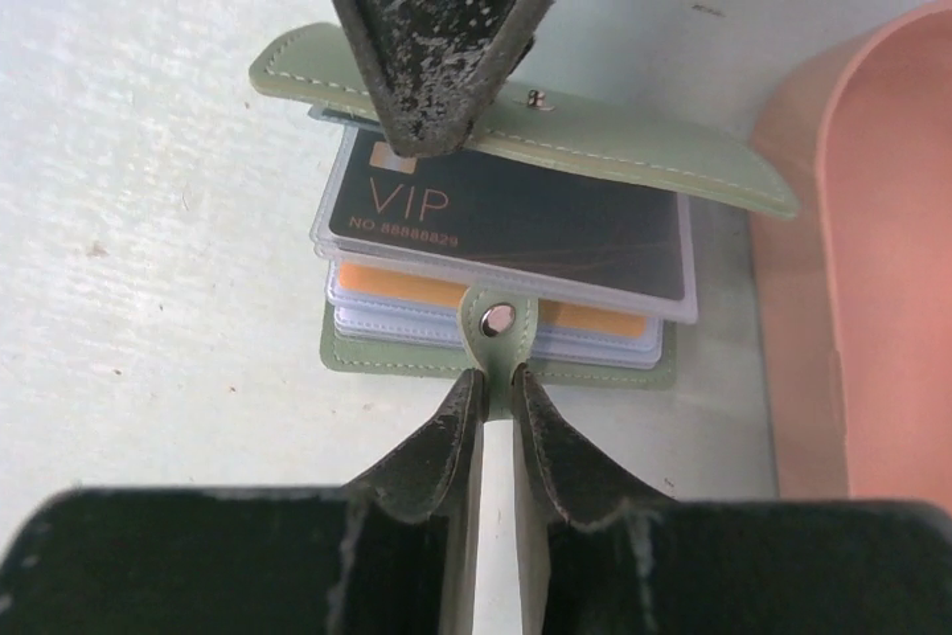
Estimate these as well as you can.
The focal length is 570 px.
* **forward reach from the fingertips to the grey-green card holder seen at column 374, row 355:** 10mm
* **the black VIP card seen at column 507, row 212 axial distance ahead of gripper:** 23mm
